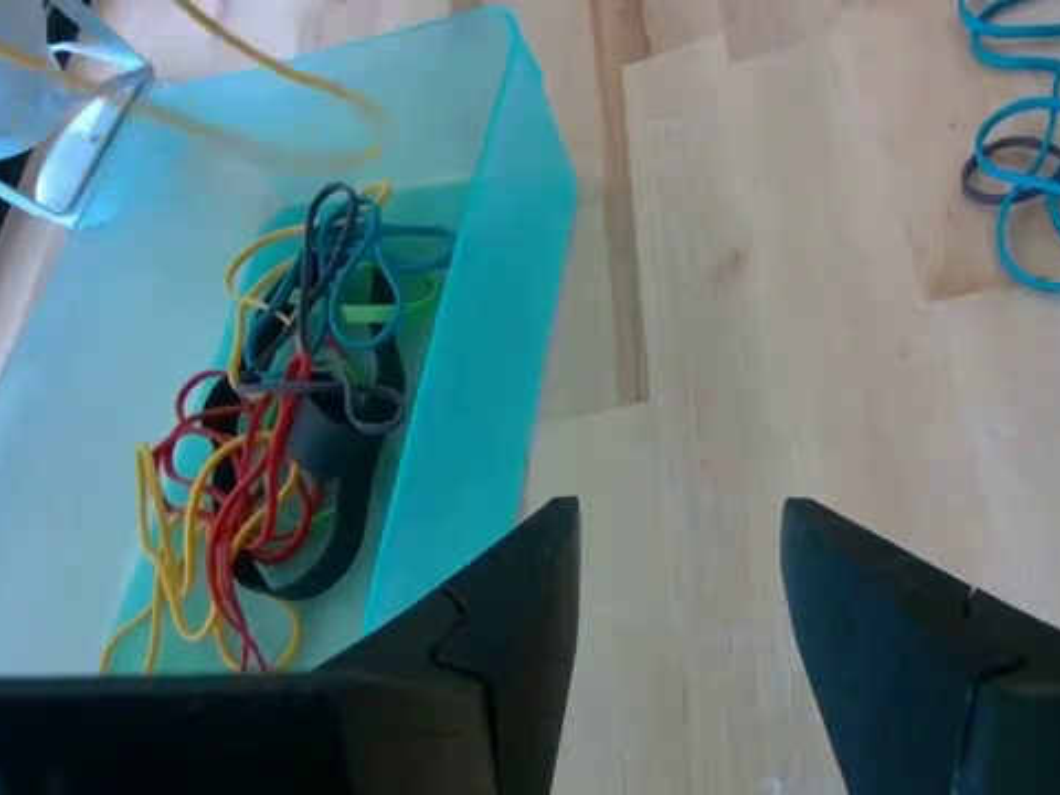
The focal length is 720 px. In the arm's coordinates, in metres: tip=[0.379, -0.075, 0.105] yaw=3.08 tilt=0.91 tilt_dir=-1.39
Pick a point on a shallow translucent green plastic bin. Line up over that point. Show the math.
Shallow translucent green plastic bin: pixel (20, 570)
Where the gripper would land: (769, 649)
Gap right in the picture ≈ -0.314 m
Gap up in the picture ≈ 0.054 m
Picture right, in the arm's axes = (cos(yaw), sin(yaw)) = (cos(3.08), sin(3.08)) = (-0.998, 0.062)
Picture up, in the arm's axes = (-sin(yaw), cos(yaw)) = (-0.062, -0.998)
Move = gap right * picture right + gap up * picture up = -0.314 * (-0.998, 0.062) + 0.054 * (-0.062, -0.998) = (0.310, -0.073) m
New position = tip + move = (0.379, -0.075) + (0.310, -0.073) = (0.689, -0.148) m
Distance to move = sqrt(0.310^2 + (-0.073)^2) = 0.318 m
Already lined up (within 0.02 m)? 0.318 >= 0.02, so no
